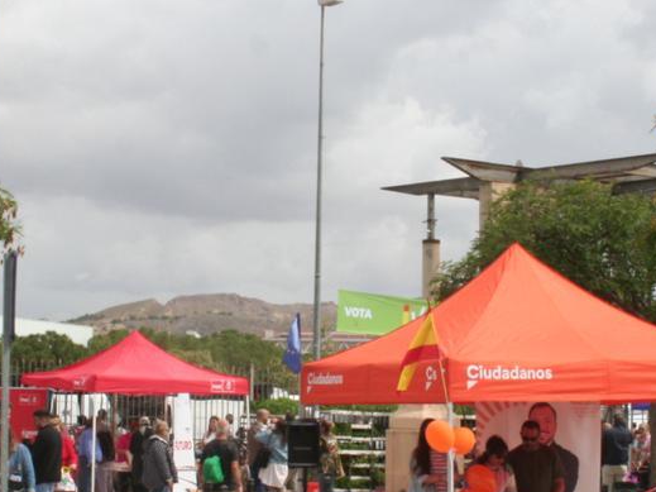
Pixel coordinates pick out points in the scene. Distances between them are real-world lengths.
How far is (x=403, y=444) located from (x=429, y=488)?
10.9 feet

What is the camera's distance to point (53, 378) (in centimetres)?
2825

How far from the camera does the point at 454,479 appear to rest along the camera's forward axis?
14.2 m

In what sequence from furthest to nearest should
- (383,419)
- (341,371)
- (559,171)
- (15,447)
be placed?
(559,171) > (383,419) > (15,447) > (341,371)

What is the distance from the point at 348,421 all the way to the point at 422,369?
21315 millimetres

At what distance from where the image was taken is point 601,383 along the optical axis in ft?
46.3

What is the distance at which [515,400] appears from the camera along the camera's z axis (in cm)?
1390

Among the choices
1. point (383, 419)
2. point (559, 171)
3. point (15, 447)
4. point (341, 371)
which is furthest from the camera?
point (559, 171)

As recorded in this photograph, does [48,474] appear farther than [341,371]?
Yes

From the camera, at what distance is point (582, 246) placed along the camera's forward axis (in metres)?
37.3

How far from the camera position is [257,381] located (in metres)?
36.5

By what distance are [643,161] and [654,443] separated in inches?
703

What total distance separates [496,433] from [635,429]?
73.8 feet

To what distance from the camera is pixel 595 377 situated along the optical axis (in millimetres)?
14138

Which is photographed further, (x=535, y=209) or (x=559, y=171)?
(x=559, y=171)

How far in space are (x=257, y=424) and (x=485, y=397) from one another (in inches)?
576

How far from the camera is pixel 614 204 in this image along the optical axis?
125 feet

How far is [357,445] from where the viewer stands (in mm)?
32044

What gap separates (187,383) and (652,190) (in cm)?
2622

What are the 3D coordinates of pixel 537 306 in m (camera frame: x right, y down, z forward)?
(2.08, 0.60, 15.09)

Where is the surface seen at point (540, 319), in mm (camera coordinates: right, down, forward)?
(2069, 717, 14847)

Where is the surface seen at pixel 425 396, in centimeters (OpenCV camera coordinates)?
(88, 136, 1369)

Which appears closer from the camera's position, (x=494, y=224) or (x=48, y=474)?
(x=48, y=474)
